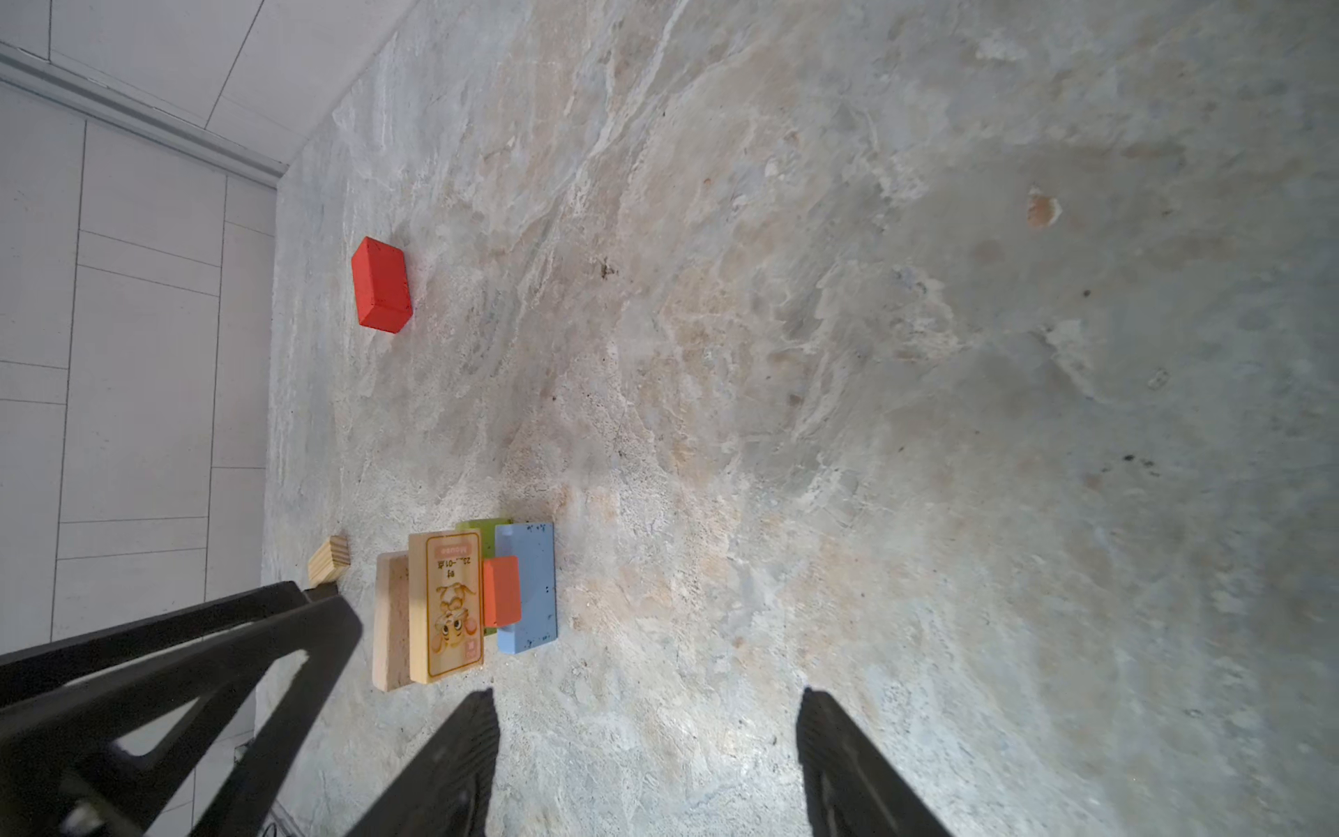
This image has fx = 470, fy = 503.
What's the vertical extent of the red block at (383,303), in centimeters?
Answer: 3.0cm
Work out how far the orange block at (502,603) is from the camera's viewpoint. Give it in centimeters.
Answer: 22.4cm
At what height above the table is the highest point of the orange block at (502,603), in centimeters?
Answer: 4.4cm
